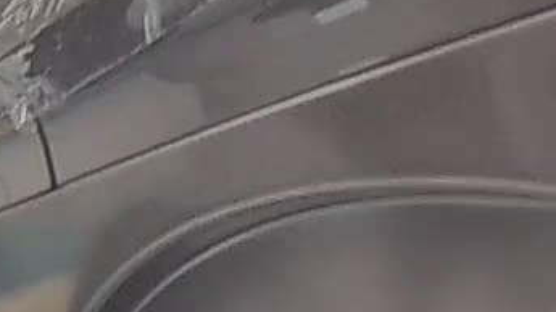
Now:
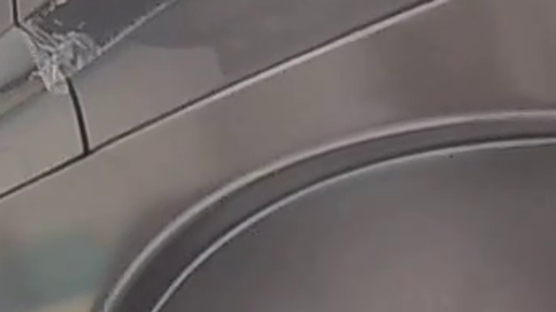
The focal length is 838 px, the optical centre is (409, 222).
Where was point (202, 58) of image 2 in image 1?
[160, 105]
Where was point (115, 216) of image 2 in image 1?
[83, 245]
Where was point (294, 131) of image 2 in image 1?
[244, 180]
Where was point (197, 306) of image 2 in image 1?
out of view
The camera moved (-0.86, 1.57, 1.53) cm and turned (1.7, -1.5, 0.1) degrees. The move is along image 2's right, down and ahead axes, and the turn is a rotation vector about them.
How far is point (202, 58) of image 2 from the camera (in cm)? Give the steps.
Same point in image 1: (160, 105)
Lens distortion: too large to triangulate
Depth ≈ 18.6 cm
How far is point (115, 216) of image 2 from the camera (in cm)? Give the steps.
Same point in image 1: (83, 245)
Lens distortion: too large to triangulate
Depth ≈ 22.6 cm
